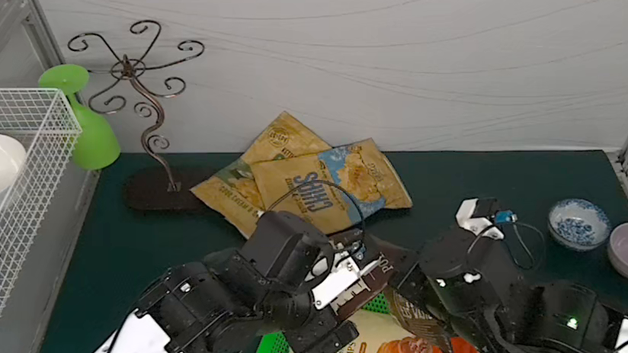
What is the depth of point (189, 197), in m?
1.136
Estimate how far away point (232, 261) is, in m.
0.524
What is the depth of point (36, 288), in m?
1.028
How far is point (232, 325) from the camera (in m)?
0.463
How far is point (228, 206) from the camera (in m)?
1.115
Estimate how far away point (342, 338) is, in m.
0.632
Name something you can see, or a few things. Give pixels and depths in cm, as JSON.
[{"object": "brown metal scroll stand", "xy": [154, 193], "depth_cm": 115.0}, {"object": "green plastic goblet", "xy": [98, 147], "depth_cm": 97.7}]
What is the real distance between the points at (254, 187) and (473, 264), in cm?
75.7
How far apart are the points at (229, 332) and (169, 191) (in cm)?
76.4
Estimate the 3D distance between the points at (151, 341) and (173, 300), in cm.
4.0
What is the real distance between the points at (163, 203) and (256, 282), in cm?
69.8
